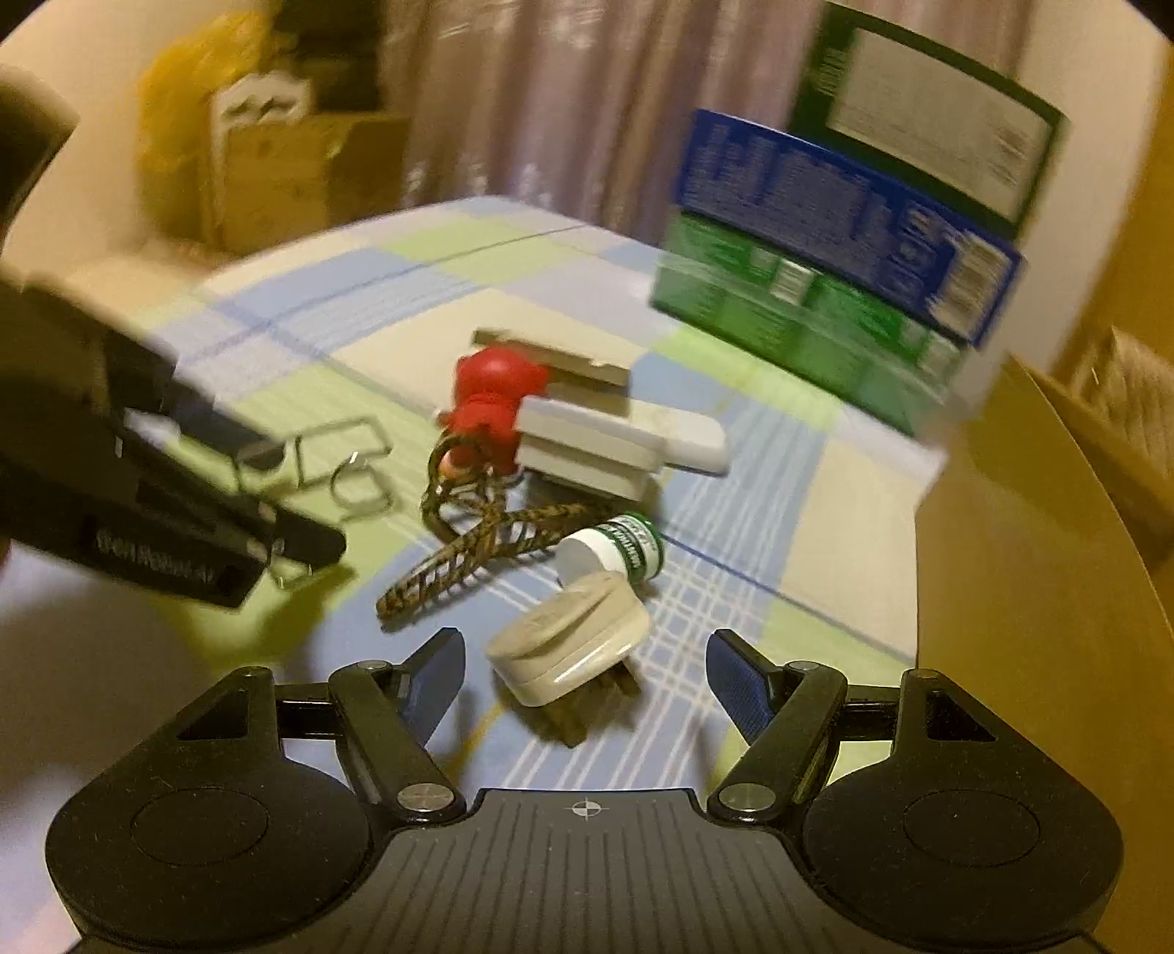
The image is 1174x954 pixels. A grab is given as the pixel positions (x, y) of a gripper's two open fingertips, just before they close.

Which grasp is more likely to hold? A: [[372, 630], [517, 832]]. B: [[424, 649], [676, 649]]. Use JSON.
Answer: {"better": "B", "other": "misses"}

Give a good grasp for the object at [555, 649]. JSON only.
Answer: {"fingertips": [[511, 601], [608, 730]]}

